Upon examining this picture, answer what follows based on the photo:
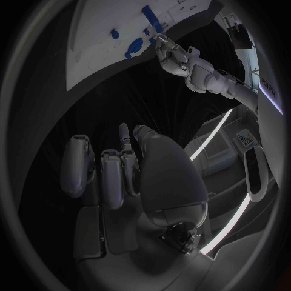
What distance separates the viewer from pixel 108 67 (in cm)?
23.2

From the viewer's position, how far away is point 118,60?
0.779 ft

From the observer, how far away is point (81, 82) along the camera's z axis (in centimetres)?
17.8

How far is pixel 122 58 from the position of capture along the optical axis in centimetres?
24.6

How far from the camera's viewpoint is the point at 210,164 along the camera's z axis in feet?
5.107

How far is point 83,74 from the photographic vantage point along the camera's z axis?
14.5 centimetres

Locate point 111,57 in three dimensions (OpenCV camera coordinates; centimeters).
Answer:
(-10.2, -22.5, 18.9)

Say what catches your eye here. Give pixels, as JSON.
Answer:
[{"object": "white board", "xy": [97, 30]}]

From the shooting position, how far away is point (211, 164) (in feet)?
5.078

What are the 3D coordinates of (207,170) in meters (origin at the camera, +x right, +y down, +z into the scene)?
(1.559, 0.499, 1.600)

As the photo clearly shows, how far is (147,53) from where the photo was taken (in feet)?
1.268
